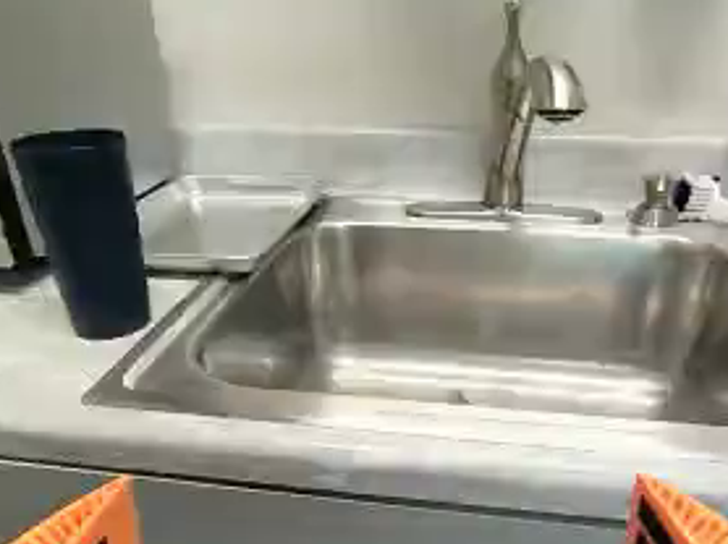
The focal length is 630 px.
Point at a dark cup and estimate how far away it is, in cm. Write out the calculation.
Location: (77, 176)
Edge pixels: (45, 241), (138, 225)
Span in the image = √((138 − 45)² + (241 − 225)²) = 94 px
Physical span ≈ 7.5 cm
Depth = focal length × physical span ÷ span in the image = 630 × 7.5 ÷ 94 = 50.3 cm
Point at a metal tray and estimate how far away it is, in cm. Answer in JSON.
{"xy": [210, 223], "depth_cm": 81.5}
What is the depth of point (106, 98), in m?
0.741
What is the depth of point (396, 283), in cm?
85.8
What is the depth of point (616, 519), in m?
0.420
